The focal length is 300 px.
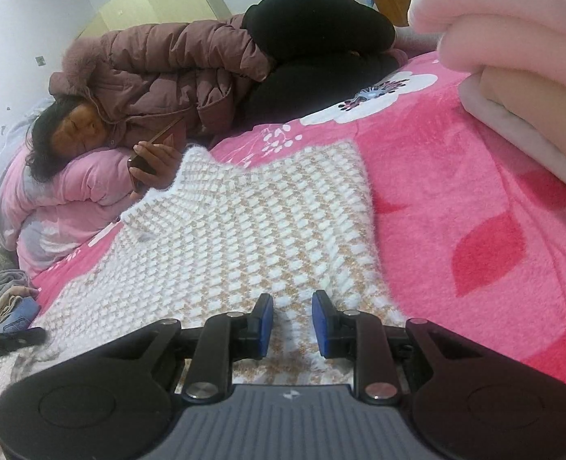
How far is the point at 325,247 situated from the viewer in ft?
0.541

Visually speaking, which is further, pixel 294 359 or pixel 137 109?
pixel 137 109

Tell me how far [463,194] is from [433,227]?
0.038 m

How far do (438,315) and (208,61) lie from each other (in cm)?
63.9

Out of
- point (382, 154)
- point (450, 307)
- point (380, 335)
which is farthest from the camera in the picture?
point (382, 154)

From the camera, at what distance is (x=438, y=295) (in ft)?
0.420

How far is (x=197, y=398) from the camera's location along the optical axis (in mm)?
54

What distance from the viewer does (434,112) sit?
0.977ft

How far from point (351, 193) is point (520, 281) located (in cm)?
11.7

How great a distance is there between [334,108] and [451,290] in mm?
426

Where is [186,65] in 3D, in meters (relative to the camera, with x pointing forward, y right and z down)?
(0.576, -0.215, -0.364)

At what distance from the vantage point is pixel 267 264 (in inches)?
6.69

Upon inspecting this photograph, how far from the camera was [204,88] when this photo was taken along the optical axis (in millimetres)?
608

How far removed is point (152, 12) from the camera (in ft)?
4.910

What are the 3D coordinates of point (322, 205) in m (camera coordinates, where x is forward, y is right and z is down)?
(0.193, 0.025, -0.016)

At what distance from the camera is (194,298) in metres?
0.169

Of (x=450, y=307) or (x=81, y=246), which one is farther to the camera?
(x=81, y=246)

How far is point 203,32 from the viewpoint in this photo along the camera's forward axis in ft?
1.828

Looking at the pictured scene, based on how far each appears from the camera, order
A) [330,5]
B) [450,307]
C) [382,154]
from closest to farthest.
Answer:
[450,307], [382,154], [330,5]

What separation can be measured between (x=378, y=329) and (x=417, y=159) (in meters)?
0.193

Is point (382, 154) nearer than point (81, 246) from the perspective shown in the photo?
Yes

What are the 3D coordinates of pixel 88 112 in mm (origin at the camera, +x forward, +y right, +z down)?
(553, -446, -271)

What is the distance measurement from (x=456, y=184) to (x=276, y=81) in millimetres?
456
